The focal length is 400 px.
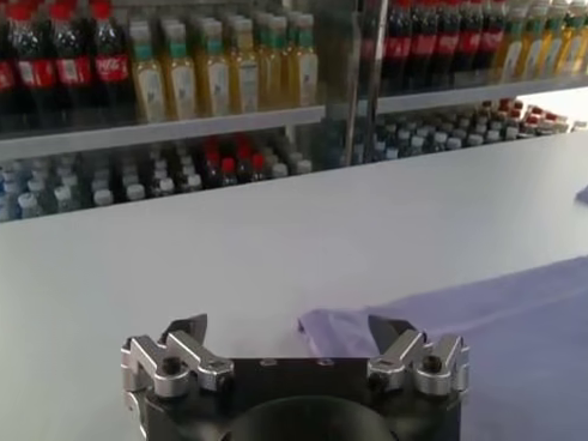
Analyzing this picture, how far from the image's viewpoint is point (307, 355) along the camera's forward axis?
23.7 cm

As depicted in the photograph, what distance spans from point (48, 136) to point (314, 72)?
58.8 cm

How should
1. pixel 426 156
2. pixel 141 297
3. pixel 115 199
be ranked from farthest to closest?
1. pixel 115 199
2. pixel 426 156
3. pixel 141 297

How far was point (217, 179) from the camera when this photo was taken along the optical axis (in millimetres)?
975

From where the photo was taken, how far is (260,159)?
3.192 feet

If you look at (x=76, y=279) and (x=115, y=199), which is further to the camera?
(x=115, y=199)

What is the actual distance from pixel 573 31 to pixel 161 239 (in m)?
1.353

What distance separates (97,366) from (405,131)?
1120 millimetres

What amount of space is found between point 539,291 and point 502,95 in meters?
1.050

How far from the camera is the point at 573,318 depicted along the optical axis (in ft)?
0.886

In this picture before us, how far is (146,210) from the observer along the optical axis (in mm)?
375

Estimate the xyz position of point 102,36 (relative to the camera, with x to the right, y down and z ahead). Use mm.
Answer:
(-372, -356, 741)

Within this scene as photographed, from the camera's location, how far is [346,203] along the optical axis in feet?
1.307

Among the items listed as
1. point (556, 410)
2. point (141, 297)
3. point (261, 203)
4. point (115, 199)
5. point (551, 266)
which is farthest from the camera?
point (115, 199)

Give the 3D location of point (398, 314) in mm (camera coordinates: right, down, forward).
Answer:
(69, 62, 267)

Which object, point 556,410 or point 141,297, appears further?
point 141,297

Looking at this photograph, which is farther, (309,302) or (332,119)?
(332,119)

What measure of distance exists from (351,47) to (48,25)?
0.602m

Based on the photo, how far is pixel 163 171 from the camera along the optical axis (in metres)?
0.963

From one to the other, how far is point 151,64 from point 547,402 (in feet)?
2.736

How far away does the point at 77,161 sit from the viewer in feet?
3.210

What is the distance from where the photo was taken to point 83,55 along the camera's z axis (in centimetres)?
74.0

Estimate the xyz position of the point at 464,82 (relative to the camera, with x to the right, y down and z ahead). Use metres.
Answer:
(0.464, -0.378, 1.121)
